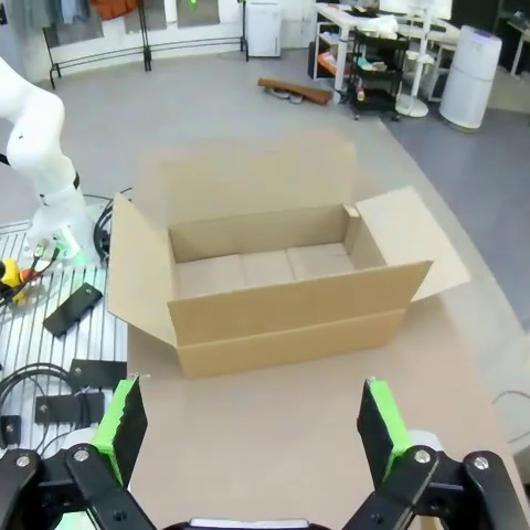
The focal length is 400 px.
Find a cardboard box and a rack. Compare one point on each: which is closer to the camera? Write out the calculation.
Cardboard box: pixel (266, 269), depth ≈ 76.0 cm
Rack: pixel (377, 63), depth ≈ 262.8 cm
Comparison: 76.0 < 262.8
Closer to the camera: cardboard box
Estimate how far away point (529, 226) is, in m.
2.091
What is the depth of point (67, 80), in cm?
357.6
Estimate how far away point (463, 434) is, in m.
0.534
